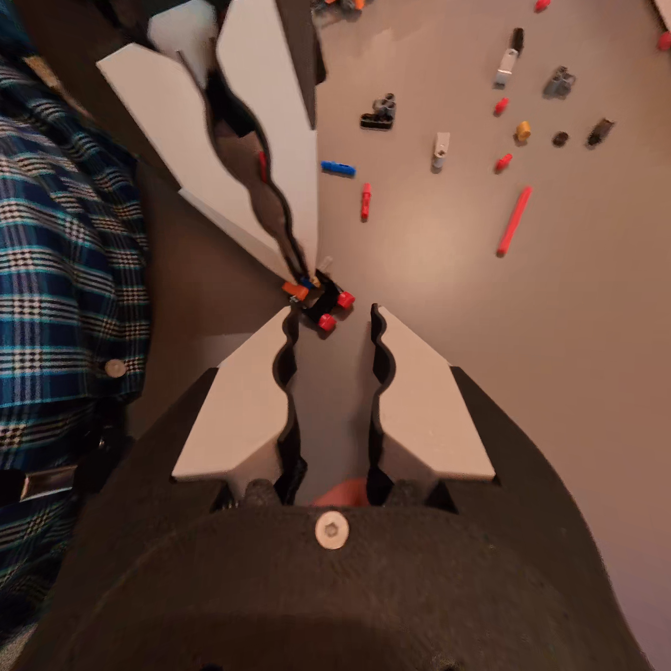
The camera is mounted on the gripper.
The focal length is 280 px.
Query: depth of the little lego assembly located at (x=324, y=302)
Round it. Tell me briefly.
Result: 16 cm or so.
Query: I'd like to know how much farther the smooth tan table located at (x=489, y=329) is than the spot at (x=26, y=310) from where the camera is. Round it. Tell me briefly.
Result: That's about 5 cm.
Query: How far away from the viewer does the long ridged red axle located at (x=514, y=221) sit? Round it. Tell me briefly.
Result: Maybe 16 cm.
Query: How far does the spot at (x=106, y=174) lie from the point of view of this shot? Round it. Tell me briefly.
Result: Somewhere near 17 cm.
